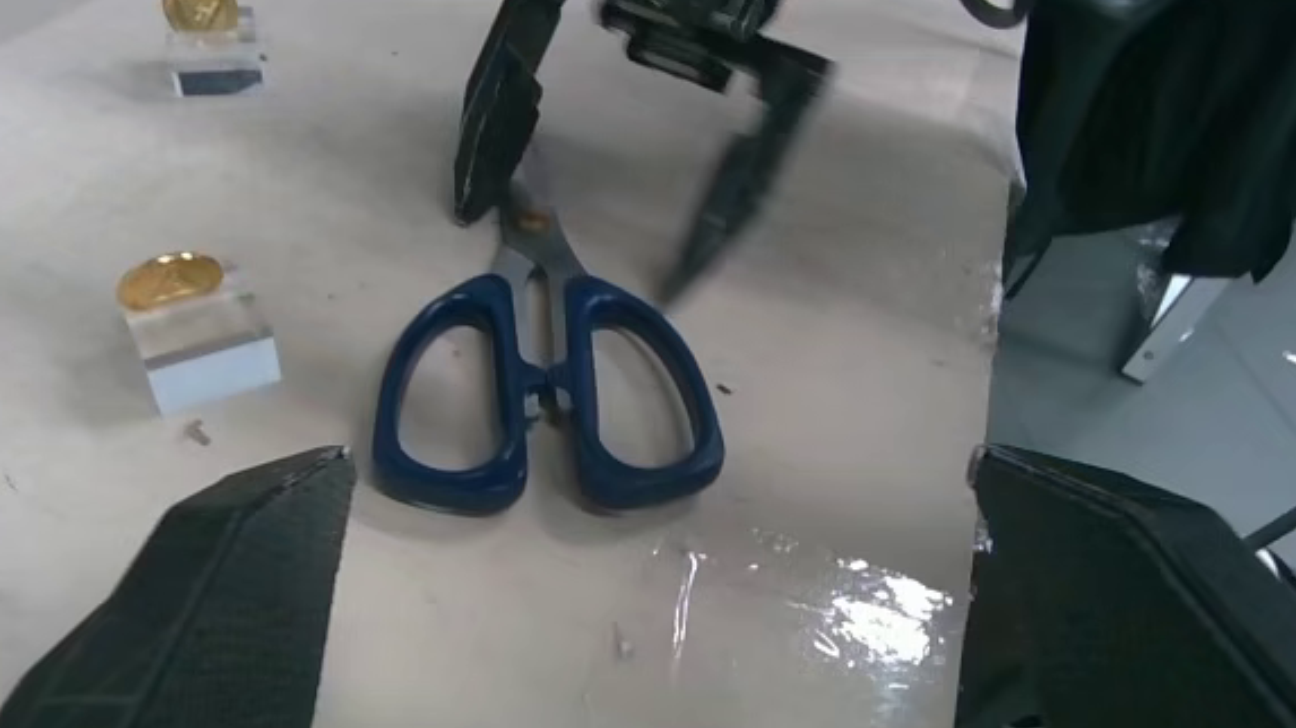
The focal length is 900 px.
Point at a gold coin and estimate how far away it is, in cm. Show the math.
Position in the image: (170, 276)
Opposite edges: (116, 293), (221, 264)
Size in pixels = √((221 - 116)² + (293 - 264)²) = 109 px
True size ≈ 2.5 cm
Depth = focal length · true size / size in pixels = 900 · 2.5 / 109 = 20.6 cm
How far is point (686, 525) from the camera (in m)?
0.207
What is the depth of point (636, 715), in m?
0.175
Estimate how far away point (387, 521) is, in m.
0.197
